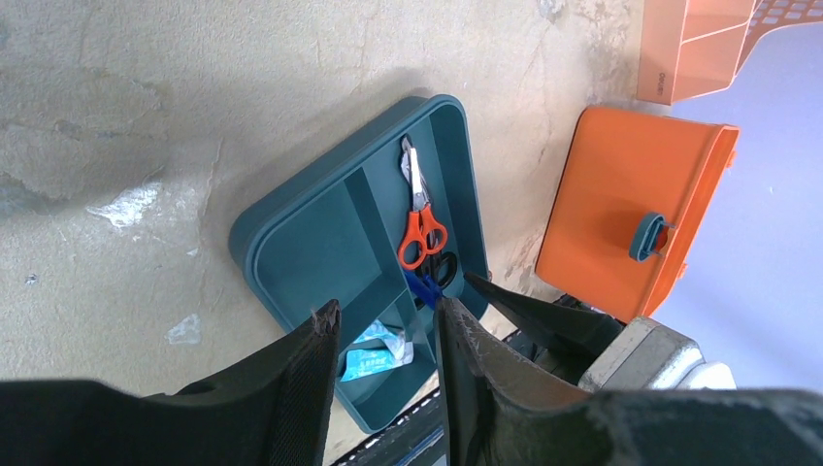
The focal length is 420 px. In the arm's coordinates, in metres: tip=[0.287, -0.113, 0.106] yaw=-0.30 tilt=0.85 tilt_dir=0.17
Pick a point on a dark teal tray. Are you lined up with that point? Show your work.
Dark teal tray: pixel (315, 237)
Where the gripper would land if lowered vertically: (261, 223)
Error right in the image ≈ 0.030 m
Error up in the image ≈ -0.019 m
Image right, in the arm's axes = (cos(yaw), sin(yaw)) = (cos(-0.30), sin(-0.30)) = (0.955, -0.296)
Image up, in the arm's axes = (-sin(yaw), cos(yaw)) = (0.296, 0.955)
Move = error right * image right + error up * image up = 0.030 * (0.955, -0.296) + (-0.019) * (0.296, 0.955) = (0.023, -0.027) m
Goal = tip + move = (0.287, -0.113) + (0.023, -0.027) = (0.310, -0.140) m
Distance to move = sqrt(0.023^2 + (-0.027)^2) = 0.035 m
Lined up (within 0.02 m)? 0.035 >= 0.02, so no
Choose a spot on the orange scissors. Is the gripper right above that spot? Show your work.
Orange scissors: pixel (427, 235)
Where the gripper would land if lowered vertically: (261, 223)
Error right in the image ≈ 0.120 m
Error up in the image ≈ -0.050 m
Image right, in the arm's axes = (cos(yaw), sin(yaw)) = (cos(-0.30), sin(-0.30)) = (0.955, -0.296)
Image up, in the arm's axes = (-sin(yaw), cos(yaw)) = (0.296, 0.955)
Move = error right * image right + error up * image up = 0.120 * (0.955, -0.296) + (-0.050) * (0.296, 0.955) = (0.100, -0.083) m
Goal = tip + move = (0.287, -0.113) + (0.100, -0.083) = (0.387, -0.196) m
Distance to move = sqrt(0.100^2 + (-0.083)^2) = 0.130 m
Lined up (within 0.02 m)? 0.130 >= 0.02, so no
